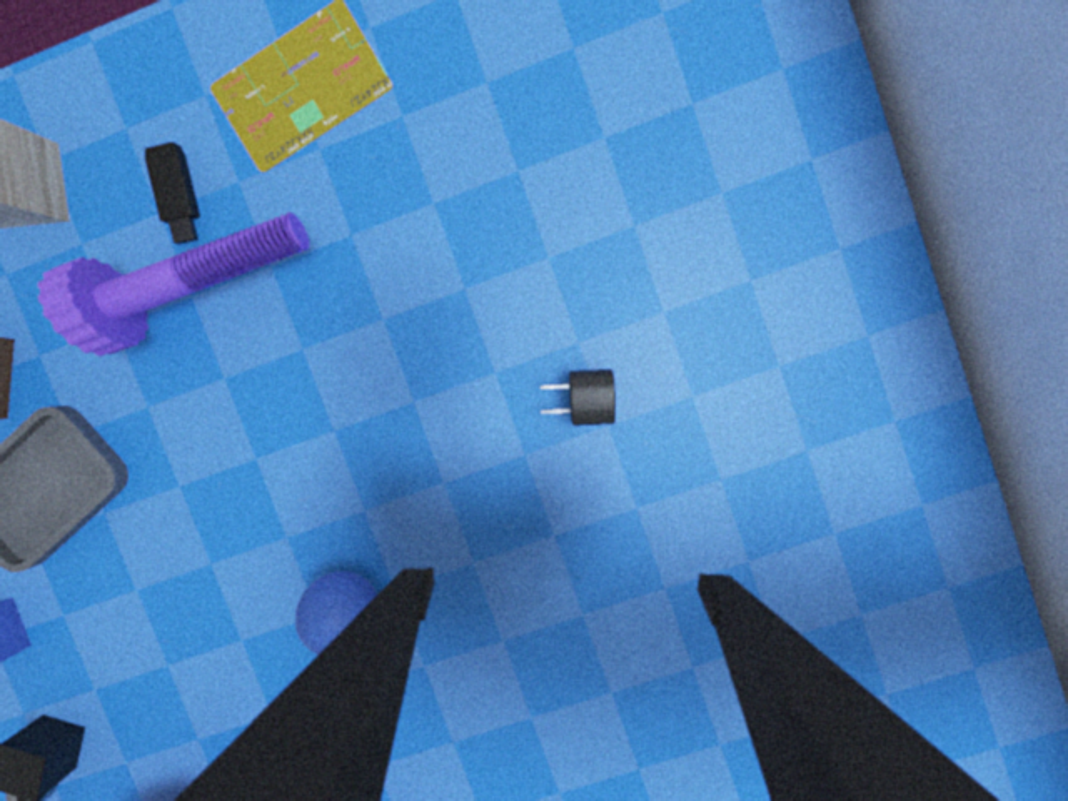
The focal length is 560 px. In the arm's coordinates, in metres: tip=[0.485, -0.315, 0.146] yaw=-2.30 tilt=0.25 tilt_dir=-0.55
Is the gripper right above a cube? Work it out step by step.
Cube: at (39, 756)
Spot straight below the gripper: (562, 464)
Error right in the picture ≈ -0.284 m
Error up in the picture ≈ -0.165 m
Picture right, in the arm's axes = (cos(yaw), sin(yaw)) = (cos(-2.30), sin(-2.30)) = (-0.666, -0.746)
Picture up, in the arm's axes = (-sin(yaw), cos(yaw)) = (0.746, -0.666)
Move = error right · picture right + error up · picture up = -0.284 · (-0.666, -0.746) + (-0.165) · (0.746, -0.666) = (0.066, 0.322) m
Target = tip + move = (0.485, -0.315) + (0.066, 0.322) = (0.551, 0.007) m
Distance to move = √(0.066² + 0.322²) = 0.329 m
Lined up (within 0.02 m)? 0.329 ≥ 0.02, so no
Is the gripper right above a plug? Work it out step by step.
Plug: at (589, 397)
Spot straight below the gripper: (562, 464)
Error right in the picture ≈ 0.012 m
Error up in the picture ≈ 0.039 m
Picture right, in the arm's axes = (cos(yaw), sin(yaw)) = (cos(-2.30), sin(-2.30)) = (-0.666, -0.746)
Picture up, in the arm's axes = (-sin(yaw), cos(yaw)) = (0.746, -0.666)
Move = error right · picture right + error up · picture up = 0.012 · (-0.666, -0.746) + 0.039 · (0.746, -0.666) = (0.021, -0.035) m
Target = tip + move = (0.485, -0.315) + (0.021, -0.035) = (0.506, -0.350) m
Distance to move = √(0.021² + (-0.035)²) = 0.041 m
Lined up (within 0.02 m)? 0.041 ≥ 0.02, so no
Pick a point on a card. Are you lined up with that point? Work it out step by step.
Card: at (301, 85)
Spot straight below the gripper: (562, 464)
Error right in the picture ≈ -0.144 m
Error up in the picture ≈ 0.200 m
Picture right, in the arm's axes = (cos(yaw), sin(yaw)) = (cos(-2.30), sin(-2.30)) = (-0.666, -0.746)
Picture up, in the arm's axes = (-sin(yaw), cos(yaw)) = (0.746, -0.666)
Move = error right · picture right + error up · picture up = -0.144 · (-0.666, -0.746) + 0.200 · (0.746, -0.666) = (0.245, -0.026) m
Target = tip + move = (0.485, -0.315) + (0.245, -0.026) = (0.730, -0.341) m
Distance to move = √(0.245² + (-0.026)²) = 0.246 m
Lined up (within 0.02 m)? 0.246 ≥ 0.02, so no
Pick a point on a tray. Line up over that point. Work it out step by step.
Tray: at (52, 484)
Spot straight below the gripper: (562, 464)
Error right in the picture ≈ -0.291 m
Error up in the picture ≈ -0.019 m
Picture right, in the arm's axes = (cos(yaw), sin(yaw)) = (cos(-2.30), sin(-2.30)) = (-0.666, -0.746)
Picture up, in the arm's axes = (-sin(yaw), cos(yaw)) = (0.746, -0.666)
Move = error right · picture right + error up · picture up = -0.291 · (-0.666, -0.746) + (-0.019) · (0.746, -0.666) = (0.180, 0.230) m
Target = tip + move = (0.485, -0.315) + (0.180, 0.230) = (0.665, -0.085) m
Distance to move = √(0.180² + 0.230²) = 0.292 m
Lined up already (within 0.02 m)? 0.292 ≥ 0.02, so no
